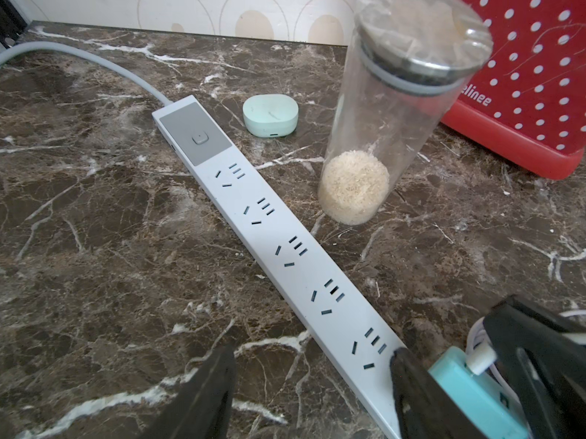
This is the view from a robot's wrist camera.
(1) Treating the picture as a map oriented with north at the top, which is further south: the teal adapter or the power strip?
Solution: the teal adapter
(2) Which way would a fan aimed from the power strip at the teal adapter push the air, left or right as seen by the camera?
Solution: right
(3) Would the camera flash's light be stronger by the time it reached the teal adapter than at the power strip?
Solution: yes
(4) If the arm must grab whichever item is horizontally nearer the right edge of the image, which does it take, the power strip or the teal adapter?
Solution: the teal adapter
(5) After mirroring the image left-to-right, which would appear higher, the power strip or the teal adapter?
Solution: the power strip
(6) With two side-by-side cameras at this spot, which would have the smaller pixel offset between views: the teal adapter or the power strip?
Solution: the power strip
